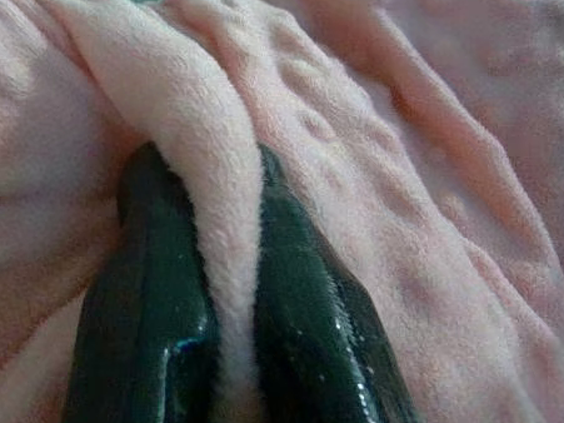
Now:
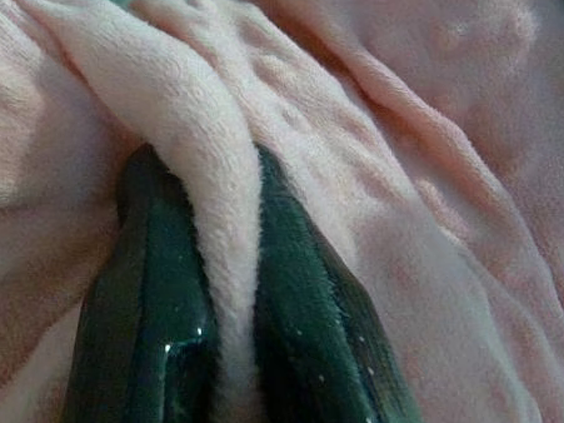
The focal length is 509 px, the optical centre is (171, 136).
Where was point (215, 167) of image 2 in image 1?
moved
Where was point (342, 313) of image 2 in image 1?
on the gripper
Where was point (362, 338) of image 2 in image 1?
on the gripper
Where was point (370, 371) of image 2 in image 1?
on the gripper
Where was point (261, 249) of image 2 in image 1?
on the gripper
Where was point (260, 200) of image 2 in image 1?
on the gripper
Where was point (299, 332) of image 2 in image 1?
on the gripper
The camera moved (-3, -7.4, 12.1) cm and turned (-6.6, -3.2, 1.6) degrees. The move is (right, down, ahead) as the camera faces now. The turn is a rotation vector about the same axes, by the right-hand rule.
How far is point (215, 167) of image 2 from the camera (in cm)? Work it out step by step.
Match in image 1: it moved, so can't triangulate
Depth ≈ 7.0 cm
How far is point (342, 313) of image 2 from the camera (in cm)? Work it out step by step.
Match in image 1: it moves with the camera, so can't triangulate
Depth ≈ 5.9 cm
